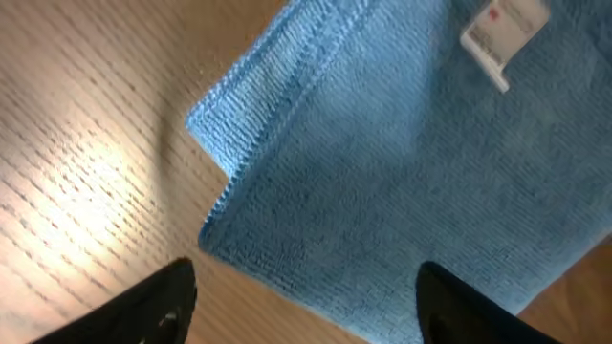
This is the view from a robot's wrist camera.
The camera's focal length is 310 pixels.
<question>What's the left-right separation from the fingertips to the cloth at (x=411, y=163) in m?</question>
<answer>Right by 0.046 metres.</answer>
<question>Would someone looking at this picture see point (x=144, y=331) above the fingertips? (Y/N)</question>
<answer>N.</answer>
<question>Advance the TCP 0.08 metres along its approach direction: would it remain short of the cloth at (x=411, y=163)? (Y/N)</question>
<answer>N.</answer>
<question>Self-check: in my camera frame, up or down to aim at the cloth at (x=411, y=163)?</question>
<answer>Up.</answer>
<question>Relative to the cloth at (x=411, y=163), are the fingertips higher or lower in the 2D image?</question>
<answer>Lower.</answer>
